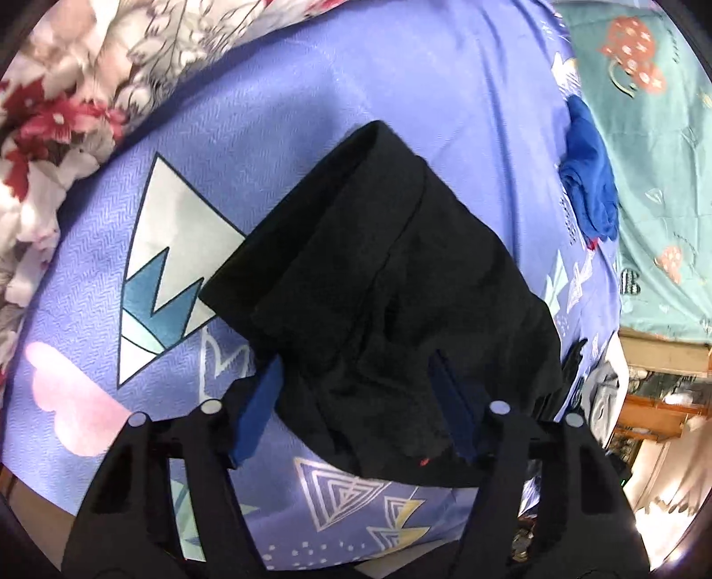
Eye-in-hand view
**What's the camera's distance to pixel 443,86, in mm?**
approximately 146mm

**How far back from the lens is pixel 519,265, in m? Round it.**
approximately 0.22m

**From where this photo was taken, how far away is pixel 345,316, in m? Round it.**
approximately 0.13m

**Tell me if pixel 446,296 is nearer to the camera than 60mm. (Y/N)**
N

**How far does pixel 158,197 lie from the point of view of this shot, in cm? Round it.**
approximately 8cm

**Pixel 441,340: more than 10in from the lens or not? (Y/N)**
N

